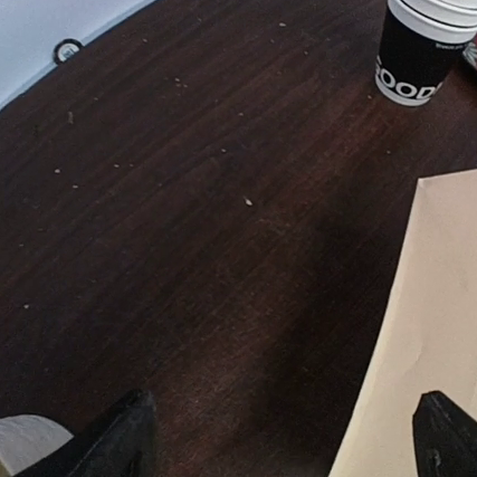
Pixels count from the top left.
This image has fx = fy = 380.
The TCP must translate sideways to align with the takeout coffee cup @ (420,47), by 4.2 inches to the right.
For pointing at the takeout coffee cup @ (420,47), the required shift in the wrist image is up.
The takeout coffee cup @ (420,47) appears at a camera distance of 10.5 inches.
